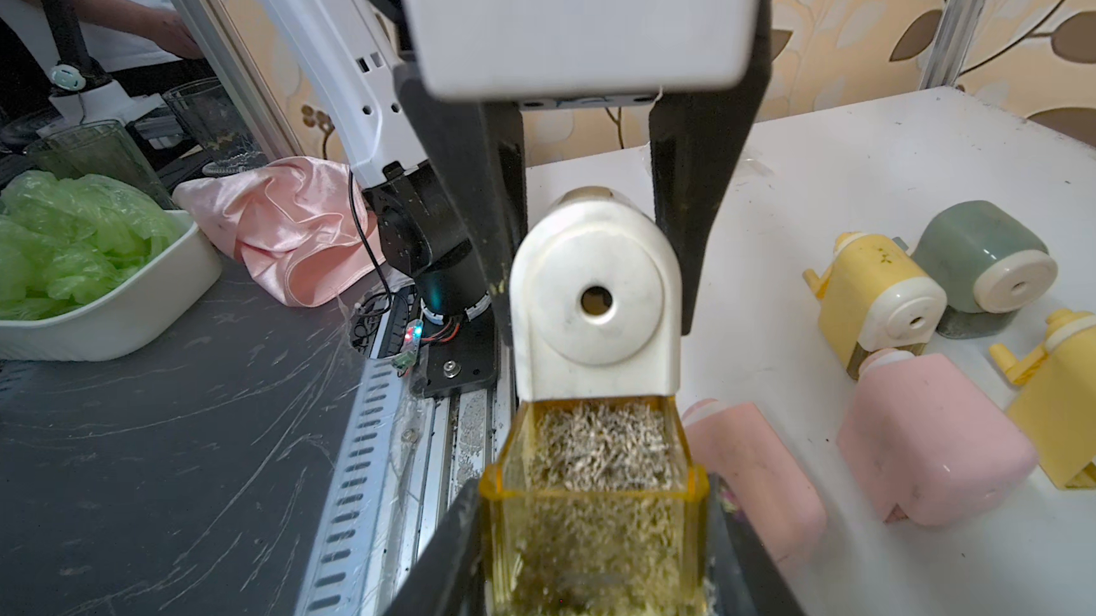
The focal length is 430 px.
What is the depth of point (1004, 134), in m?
0.54
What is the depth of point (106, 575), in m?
0.28
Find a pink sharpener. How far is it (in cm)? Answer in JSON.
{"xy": [937, 455], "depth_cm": 20.8}
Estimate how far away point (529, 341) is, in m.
0.10
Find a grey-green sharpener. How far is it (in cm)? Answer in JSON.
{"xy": [980, 251], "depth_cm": 30.1}
